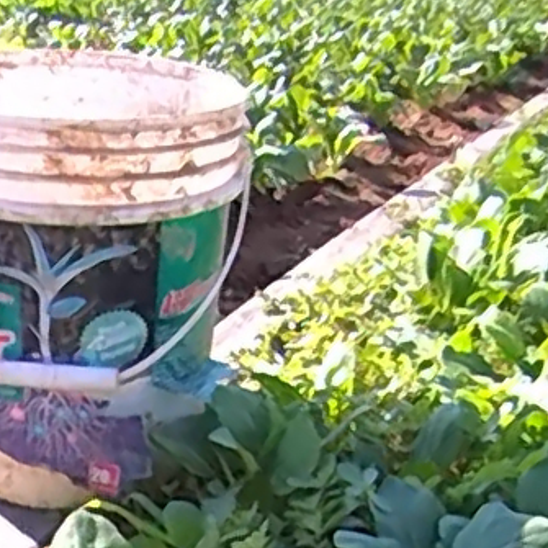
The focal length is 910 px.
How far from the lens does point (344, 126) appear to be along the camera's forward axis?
1.868 metres

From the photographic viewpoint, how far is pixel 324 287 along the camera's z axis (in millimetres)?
1244

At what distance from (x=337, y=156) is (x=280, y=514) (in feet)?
4.144

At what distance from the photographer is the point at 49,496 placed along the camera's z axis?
2.675ft

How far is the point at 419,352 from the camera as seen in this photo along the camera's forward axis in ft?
3.149

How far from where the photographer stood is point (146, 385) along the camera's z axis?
79.8 cm

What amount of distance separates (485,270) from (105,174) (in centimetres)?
60.0

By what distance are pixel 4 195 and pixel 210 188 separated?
0.168 m

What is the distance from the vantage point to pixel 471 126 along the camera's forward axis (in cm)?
235.7

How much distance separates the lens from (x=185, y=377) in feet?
2.740

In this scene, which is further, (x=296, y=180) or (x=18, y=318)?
(x=296, y=180)

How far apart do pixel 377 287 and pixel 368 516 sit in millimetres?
549

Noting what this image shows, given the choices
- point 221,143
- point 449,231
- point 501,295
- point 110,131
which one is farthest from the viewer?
point 449,231

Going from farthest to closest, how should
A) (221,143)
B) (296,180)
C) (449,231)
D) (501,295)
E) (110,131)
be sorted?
(296,180) → (449,231) → (501,295) → (221,143) → (110,131)

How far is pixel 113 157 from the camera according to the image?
69.1 centimetres

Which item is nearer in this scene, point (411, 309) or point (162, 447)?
point (162, 447)

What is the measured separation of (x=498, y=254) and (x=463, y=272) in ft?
0.207

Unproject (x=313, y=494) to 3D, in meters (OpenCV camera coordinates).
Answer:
(0.029, 0.168, 0.699)

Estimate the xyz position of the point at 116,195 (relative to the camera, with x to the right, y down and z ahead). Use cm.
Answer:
(-12.3, -6.2, 70.8)

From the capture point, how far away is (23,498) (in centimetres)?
82.1

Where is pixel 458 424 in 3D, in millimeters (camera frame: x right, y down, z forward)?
(164, 134, 826)

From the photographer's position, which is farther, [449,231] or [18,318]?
[449,231]

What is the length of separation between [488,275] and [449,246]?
0.104 meters
